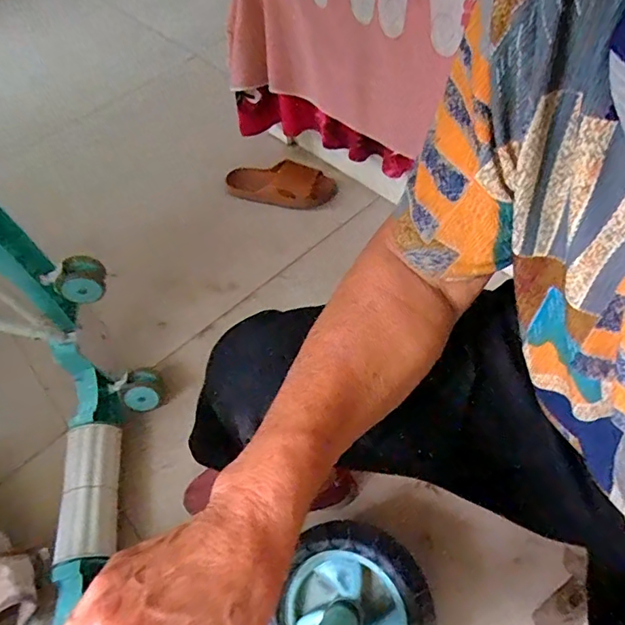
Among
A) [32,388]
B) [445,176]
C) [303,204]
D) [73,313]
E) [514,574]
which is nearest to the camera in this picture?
[445,176]

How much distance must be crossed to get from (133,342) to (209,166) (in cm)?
51.1

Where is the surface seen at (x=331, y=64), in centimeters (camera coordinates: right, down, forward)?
(3.2, -41.2, 82.7)

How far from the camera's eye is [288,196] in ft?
3.468

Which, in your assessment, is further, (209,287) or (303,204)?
(303,204)

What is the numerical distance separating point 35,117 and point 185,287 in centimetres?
41.0

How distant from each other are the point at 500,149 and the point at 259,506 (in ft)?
0.677

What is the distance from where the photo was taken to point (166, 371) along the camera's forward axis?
2.765 feet

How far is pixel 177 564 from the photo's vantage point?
22.1cm

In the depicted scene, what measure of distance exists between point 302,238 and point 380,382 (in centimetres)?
73.2

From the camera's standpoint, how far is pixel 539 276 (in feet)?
0.962

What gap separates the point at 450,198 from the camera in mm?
282

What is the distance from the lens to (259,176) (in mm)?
1072

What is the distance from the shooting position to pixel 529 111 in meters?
0.216

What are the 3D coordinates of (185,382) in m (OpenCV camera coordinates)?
(-0.213, 0.118, 0.839)

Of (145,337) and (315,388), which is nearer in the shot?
(315,388)

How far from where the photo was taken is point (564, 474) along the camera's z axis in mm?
439

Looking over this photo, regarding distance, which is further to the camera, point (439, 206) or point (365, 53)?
point (365, 53)

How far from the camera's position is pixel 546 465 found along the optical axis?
447 mm

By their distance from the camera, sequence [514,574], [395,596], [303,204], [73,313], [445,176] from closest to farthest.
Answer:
[445,176] < [395,596] < [514,574] < [73,313] < [303,204]

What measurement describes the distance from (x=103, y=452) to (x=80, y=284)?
0.806 feet

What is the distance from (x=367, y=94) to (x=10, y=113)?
60.5cm

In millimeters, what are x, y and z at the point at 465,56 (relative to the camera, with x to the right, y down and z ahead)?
(78, -131, 255)
